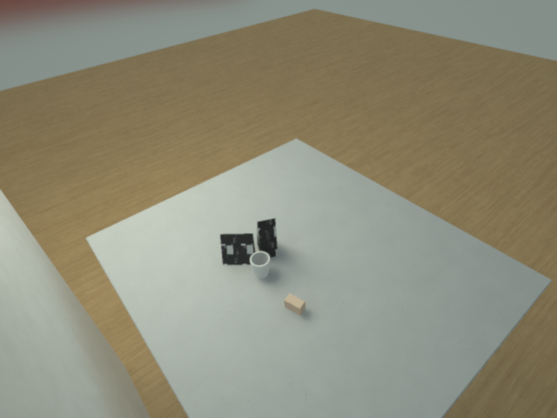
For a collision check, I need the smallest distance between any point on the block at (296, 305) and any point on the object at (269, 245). 15 cm
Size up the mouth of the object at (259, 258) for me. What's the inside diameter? 5 cm
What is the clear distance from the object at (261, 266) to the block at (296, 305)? 9 cm
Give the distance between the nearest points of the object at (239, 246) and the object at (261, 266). 2 cm
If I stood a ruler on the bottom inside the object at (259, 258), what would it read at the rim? 5 cm
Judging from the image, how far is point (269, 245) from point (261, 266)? 8 cm
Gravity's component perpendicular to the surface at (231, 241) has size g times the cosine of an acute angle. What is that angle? 67°
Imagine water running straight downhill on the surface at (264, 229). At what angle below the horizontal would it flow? 90°
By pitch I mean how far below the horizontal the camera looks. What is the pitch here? 41°
